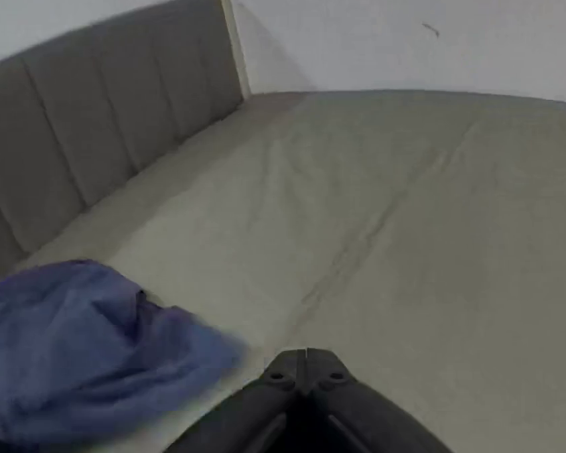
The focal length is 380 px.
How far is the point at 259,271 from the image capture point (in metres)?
0.481

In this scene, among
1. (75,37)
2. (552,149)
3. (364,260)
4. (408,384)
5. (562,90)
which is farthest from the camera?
(562,90)

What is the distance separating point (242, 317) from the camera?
0.424 m

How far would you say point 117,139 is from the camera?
2.545 ft

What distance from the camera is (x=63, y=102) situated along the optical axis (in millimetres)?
649

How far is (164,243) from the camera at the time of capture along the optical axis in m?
0.572

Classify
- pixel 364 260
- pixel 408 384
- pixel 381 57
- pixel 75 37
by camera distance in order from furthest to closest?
1. pixel 381 57
2. pixel 75 37
3. pixel 364 260
4. pixel 408 384

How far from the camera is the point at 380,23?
2.818 feet

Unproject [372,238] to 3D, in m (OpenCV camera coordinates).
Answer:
(0.115, 0.017, 0.485)

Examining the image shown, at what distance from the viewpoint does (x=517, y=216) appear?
452 mm

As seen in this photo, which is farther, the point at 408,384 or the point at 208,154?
the point at 208,154

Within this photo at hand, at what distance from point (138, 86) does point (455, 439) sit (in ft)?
2.847

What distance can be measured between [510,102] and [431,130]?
25.6 cm

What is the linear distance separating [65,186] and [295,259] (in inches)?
20.02

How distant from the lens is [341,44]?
0.947 metres

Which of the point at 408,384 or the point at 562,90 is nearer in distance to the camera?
the point at 408,384

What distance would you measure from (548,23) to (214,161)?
32.85 inches

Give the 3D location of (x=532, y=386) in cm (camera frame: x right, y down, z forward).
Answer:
(22.1, 14.9, 27.5)

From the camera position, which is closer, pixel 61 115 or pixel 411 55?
pixel 61 115

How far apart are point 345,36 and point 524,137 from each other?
551mm

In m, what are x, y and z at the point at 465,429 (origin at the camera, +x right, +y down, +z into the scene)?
(0.149, 0.173, 0.266)

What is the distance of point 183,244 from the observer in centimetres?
56.1

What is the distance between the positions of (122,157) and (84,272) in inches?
14.66
